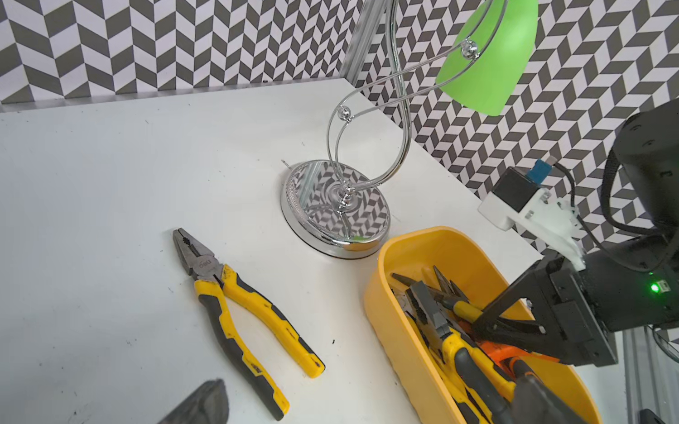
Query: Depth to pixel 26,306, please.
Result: About 0.227 meters.
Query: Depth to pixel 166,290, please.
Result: About 0.267 meters.
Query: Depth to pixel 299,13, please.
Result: About 0.524 meters.
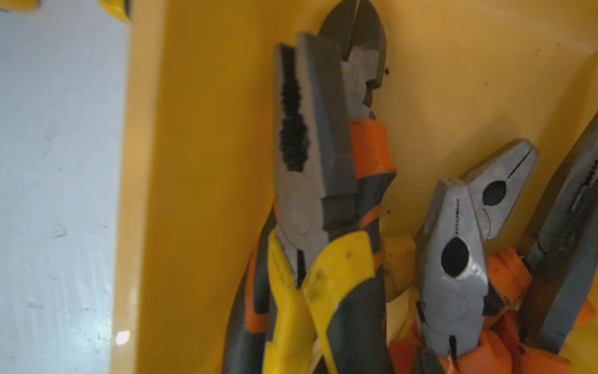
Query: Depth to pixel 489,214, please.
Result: About 0.097 meters.
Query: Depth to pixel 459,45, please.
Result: About 0.100 meters.
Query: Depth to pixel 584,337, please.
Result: About 0.096 meters.
